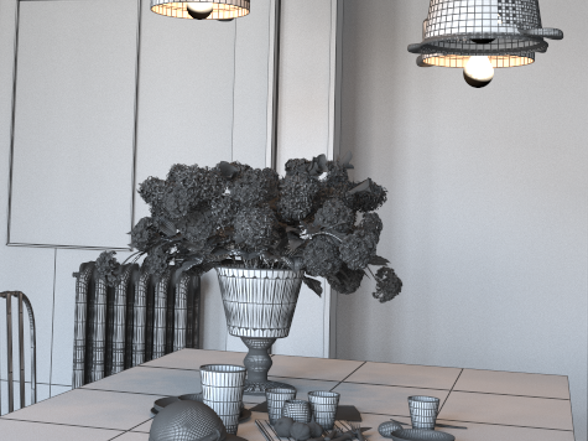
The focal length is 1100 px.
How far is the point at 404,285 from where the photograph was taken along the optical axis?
517cm

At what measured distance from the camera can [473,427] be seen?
259 cm

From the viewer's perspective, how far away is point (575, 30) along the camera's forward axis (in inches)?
197

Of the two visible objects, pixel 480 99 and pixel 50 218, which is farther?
pixel 50 218

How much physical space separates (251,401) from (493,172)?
2.58 meters

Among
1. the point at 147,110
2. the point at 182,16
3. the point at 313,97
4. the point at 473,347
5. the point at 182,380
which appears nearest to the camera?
the point at 182,380

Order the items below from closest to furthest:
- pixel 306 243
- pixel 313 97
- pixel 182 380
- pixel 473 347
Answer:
pixel 306 243 < pixel 182 380 < pixel 313 97 < pixel 473 347

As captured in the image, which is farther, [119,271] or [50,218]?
[50,218]

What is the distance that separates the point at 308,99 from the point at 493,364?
1.46 metres

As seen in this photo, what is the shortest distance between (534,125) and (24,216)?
2656mm

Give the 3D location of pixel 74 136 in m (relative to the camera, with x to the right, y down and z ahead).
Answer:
(-1.15, -0.44, 5.71)

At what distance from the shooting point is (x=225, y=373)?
2.34 metres

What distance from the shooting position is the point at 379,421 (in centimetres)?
262

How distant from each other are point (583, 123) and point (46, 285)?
2.81 metres

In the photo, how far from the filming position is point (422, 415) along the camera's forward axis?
2.50 meters

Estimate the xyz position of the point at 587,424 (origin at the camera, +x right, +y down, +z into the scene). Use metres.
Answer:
(1.27, 0.88, 5.00)

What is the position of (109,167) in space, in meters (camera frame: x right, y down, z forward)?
(-0.96, -0.27, 5.67)

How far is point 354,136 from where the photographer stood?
522cm

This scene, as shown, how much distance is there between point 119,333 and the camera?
5.31 m

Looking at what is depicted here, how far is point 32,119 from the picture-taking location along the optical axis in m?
5.76

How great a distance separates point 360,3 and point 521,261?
4.62 feet

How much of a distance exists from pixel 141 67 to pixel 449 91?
1.61 metres

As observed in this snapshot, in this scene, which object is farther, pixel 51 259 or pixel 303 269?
pixel 51 259
